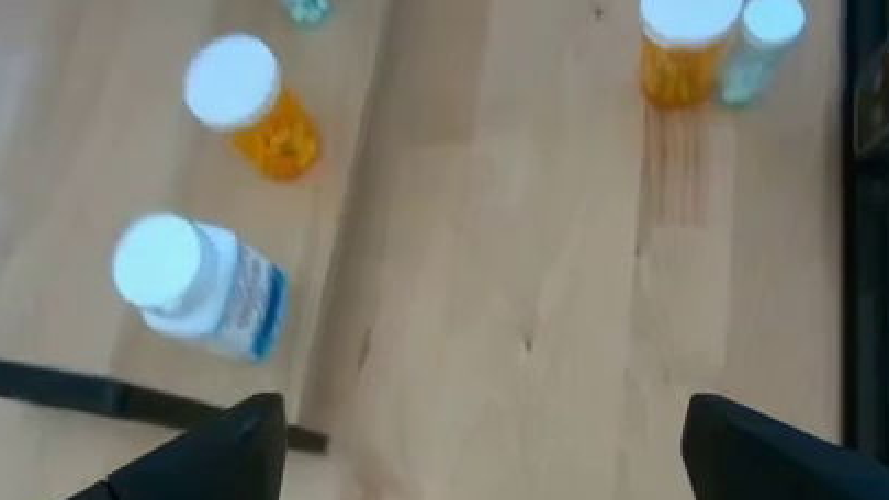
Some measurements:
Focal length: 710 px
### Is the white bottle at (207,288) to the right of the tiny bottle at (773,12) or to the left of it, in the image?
Left

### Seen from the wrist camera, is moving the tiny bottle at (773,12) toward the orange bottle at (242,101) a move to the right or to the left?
Left

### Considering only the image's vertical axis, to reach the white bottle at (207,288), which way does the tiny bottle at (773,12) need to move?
Down

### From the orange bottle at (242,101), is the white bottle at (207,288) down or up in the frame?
Down

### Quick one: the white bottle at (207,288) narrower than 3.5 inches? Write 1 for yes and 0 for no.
1

